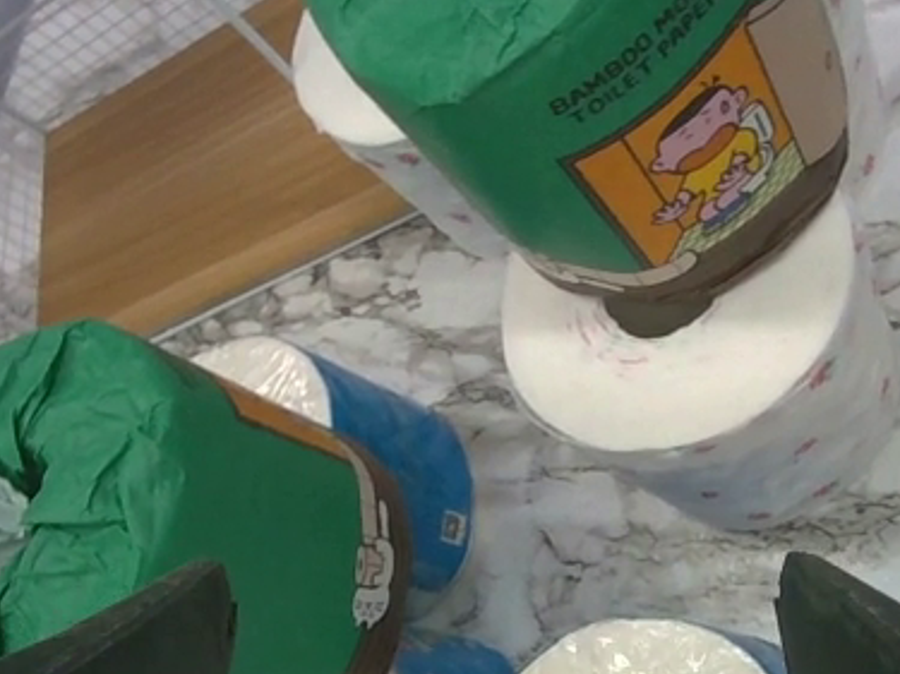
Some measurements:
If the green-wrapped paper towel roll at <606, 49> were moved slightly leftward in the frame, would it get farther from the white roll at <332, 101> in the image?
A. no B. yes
A.

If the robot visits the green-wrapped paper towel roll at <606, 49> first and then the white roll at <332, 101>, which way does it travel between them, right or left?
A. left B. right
A.

